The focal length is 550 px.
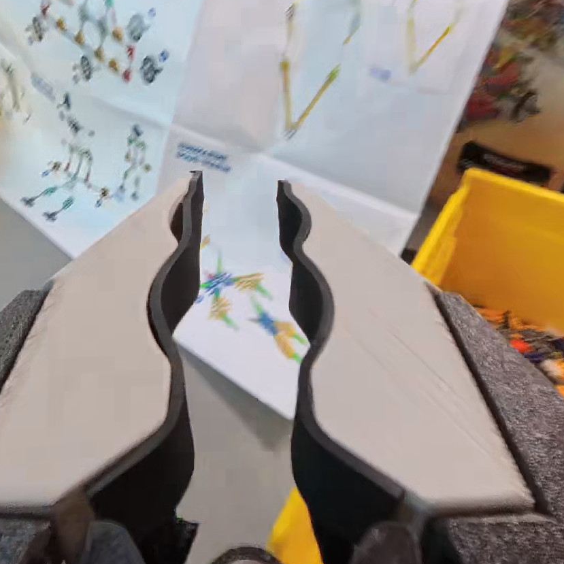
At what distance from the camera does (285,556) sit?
0.200 meters

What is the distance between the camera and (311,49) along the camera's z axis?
349 millimetres

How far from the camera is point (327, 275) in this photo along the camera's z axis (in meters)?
0.101

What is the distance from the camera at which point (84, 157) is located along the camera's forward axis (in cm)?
46.2

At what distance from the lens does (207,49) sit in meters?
0.363
